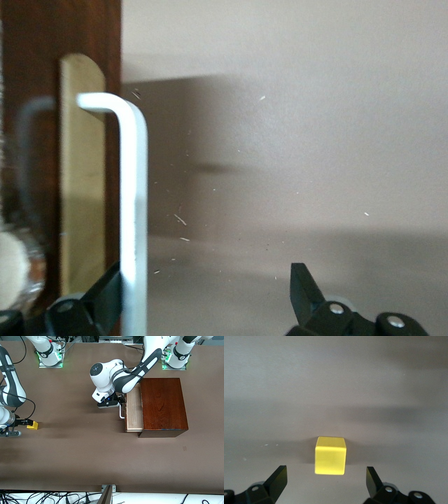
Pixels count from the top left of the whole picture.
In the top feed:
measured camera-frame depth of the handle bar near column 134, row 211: 13 cm
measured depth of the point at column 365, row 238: 24 cm
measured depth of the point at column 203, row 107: 28 cm
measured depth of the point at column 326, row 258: 25 cm
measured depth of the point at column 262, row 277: 27 cm
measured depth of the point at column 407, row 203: 24 cm
